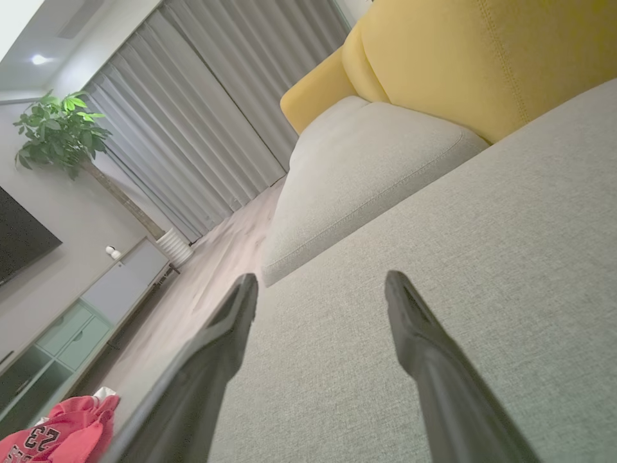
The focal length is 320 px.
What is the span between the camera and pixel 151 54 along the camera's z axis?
3559mm

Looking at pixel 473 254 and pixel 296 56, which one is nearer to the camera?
pixel 473 254

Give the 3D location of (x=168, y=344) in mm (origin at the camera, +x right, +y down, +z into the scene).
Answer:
(-812, 659, 1808)

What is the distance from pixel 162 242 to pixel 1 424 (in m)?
2.082

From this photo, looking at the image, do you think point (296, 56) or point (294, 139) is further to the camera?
point (294, 139)

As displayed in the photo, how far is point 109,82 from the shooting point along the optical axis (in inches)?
144.78

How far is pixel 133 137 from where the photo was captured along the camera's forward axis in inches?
153.52

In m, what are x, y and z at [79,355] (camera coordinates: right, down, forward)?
(-1.499, 0.808, 2.015)

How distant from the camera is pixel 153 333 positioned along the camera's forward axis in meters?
2.174

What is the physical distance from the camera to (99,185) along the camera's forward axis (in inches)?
140.62

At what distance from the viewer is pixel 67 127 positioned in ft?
10.040

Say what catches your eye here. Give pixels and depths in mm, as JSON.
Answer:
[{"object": "low cabinet", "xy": [66, 334], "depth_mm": 2024}, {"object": "potted plant", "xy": [60, 132], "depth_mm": 3015}]

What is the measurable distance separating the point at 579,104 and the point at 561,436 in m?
0.404

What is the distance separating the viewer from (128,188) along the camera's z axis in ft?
12.840

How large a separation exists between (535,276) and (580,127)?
22.3 centimetres

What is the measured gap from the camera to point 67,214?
3.025m

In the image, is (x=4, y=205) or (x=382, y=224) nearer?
(x=382, y=224)

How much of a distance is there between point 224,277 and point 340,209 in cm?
163.0
